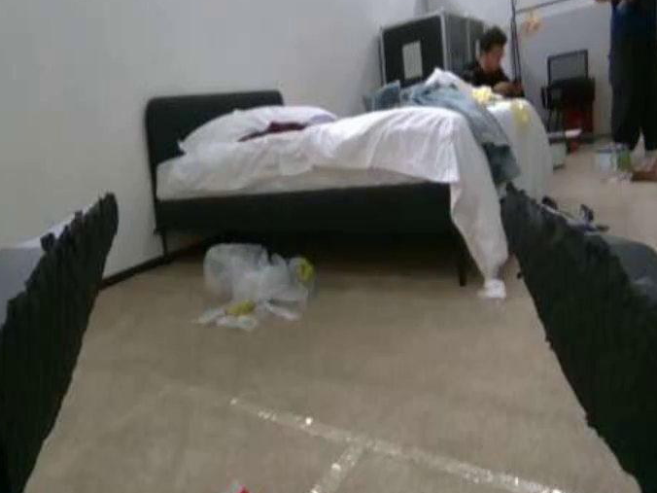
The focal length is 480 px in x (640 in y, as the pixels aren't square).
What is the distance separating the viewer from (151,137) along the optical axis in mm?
2875

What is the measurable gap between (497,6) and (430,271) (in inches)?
172.10

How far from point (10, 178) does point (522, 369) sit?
2.341 metres

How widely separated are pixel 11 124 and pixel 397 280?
6.558 feet

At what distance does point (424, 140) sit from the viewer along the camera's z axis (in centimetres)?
200.5

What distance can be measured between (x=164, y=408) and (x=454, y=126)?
4.432 feet

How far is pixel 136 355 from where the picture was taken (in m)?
1.732

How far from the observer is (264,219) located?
2.526 meters

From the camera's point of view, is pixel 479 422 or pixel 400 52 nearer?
pixel 479 422

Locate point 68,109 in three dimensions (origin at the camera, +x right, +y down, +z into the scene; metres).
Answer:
(-1.448, -0.572, 2.453)

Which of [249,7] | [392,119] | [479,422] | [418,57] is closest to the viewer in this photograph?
[479,422]

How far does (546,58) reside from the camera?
5.444 meters

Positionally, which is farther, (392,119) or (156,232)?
(156,232)

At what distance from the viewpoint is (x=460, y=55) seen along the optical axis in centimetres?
527.5

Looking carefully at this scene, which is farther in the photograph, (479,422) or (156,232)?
(156,232)

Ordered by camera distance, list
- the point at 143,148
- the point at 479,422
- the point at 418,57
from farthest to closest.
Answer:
the point at 418,57, the point at 143,148, the point at 479,422

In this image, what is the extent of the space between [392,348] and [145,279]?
5.683ft

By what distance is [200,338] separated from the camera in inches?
71.33

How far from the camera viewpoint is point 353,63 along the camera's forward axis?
4.952 meters

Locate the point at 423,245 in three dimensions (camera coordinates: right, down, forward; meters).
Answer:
(0.497, -0.008, 2.616)

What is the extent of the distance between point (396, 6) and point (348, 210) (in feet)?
13.807

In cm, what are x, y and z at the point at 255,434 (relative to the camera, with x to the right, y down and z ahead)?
(-19.0, 35.7, 120.9)

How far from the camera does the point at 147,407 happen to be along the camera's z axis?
1.371 metres
